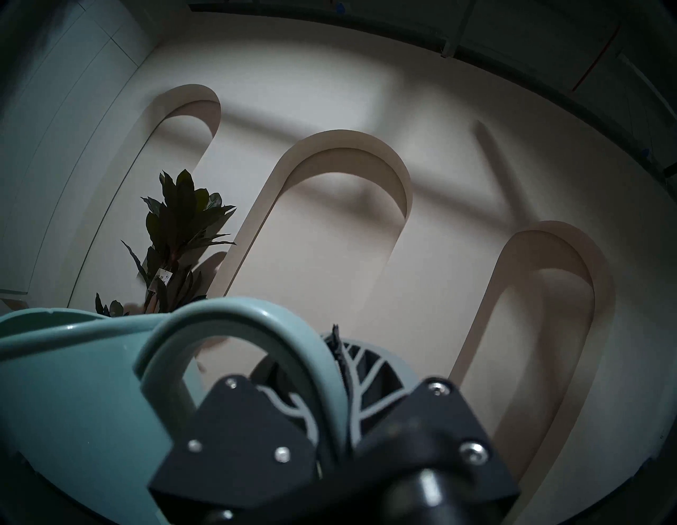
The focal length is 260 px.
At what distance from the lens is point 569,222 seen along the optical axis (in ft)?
3.930

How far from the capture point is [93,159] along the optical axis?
165.1 cm

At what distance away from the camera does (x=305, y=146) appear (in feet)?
5.011

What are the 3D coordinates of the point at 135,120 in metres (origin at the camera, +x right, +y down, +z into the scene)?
(-1.505, -1.063, 1.661)

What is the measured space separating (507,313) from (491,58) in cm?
164.4

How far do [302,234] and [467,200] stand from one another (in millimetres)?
942

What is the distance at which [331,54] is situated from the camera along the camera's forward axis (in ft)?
5.169

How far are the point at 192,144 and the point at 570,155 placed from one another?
8.206 feet

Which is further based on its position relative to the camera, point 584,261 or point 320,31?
point 320,31

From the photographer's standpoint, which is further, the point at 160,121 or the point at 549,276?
the point at 160,121

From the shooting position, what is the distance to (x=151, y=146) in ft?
6.001

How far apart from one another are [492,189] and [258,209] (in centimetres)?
130.1

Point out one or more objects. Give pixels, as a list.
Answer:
- handle (256, 323)

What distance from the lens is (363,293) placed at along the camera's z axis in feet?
4.726

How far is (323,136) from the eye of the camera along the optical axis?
149.2 cm

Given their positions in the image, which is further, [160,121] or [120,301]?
[160,121]

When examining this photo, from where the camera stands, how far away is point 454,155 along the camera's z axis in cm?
134.3

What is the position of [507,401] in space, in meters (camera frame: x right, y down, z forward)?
(0.947, 0.772, 1.257)
